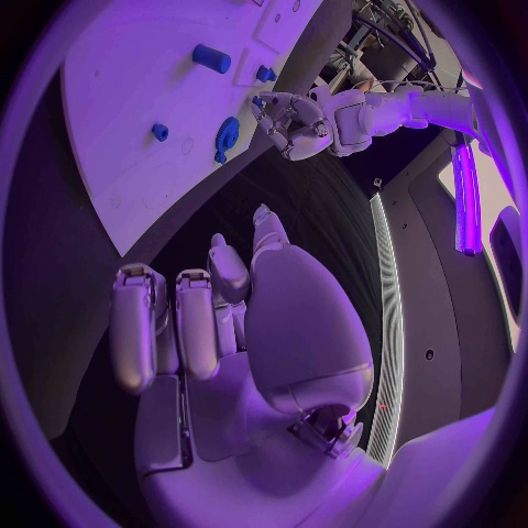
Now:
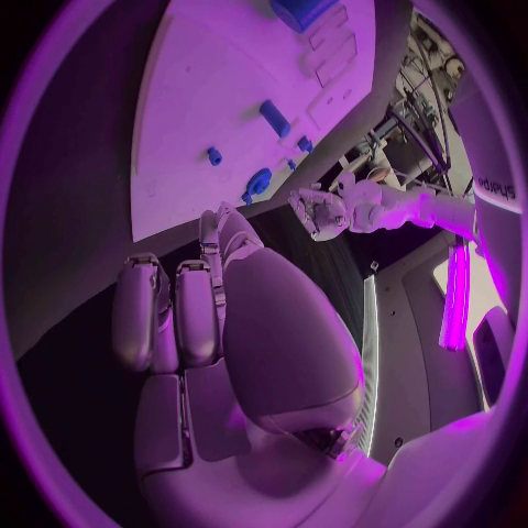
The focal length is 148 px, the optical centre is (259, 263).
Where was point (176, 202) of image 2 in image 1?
[145, 198]
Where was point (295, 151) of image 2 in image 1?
[256, 85]
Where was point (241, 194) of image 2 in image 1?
[213, 156]
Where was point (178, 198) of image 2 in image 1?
[146, 192]
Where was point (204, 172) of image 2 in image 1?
[160, 153]
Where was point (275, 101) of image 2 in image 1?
[208, 42]
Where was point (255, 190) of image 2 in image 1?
[226, 145]
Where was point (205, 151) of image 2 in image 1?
[149, 131]
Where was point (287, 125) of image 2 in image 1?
[226, 58]
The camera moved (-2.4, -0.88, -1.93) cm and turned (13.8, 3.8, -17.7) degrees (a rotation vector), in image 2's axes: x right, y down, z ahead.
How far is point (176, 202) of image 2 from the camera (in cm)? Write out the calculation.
Match in image 1: (145, 198)
Lens distortion: too large to triangulate
Estimated depth ≈ 19.2 cm
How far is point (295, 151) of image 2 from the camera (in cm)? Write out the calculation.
Match in image 1: (256, 85)
Lens distortion: too large to triangulate
Estimated depth ≈ 28.9 cm
